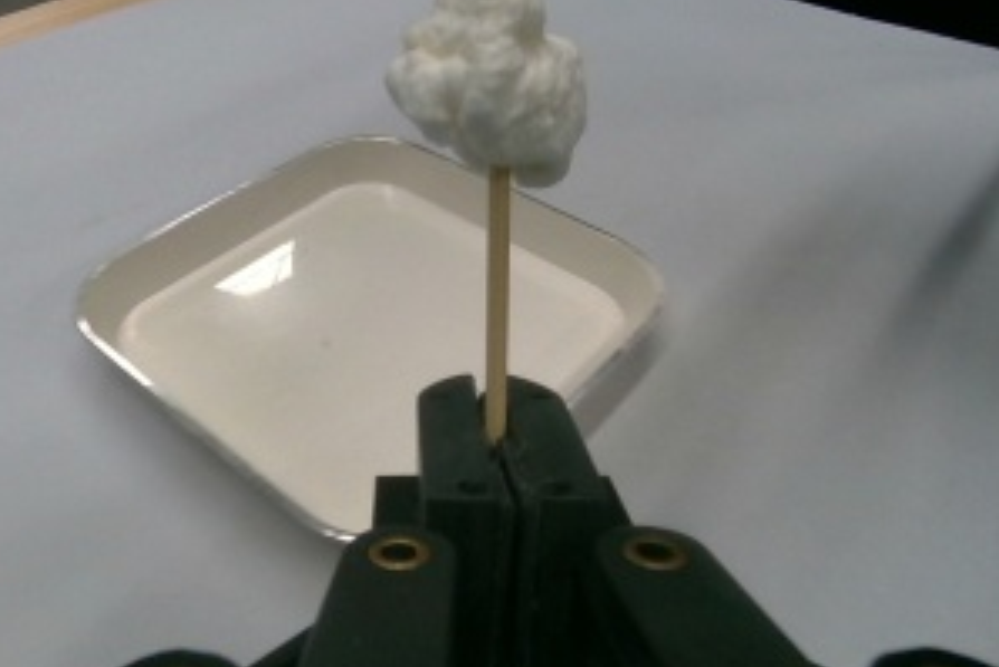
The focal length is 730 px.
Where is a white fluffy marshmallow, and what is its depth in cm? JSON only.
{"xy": [484, 82], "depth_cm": 8.6}
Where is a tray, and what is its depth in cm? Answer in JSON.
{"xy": [286, 310], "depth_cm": 25.0}
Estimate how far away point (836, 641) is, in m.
0.176
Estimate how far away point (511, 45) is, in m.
0.086
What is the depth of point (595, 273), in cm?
25.9
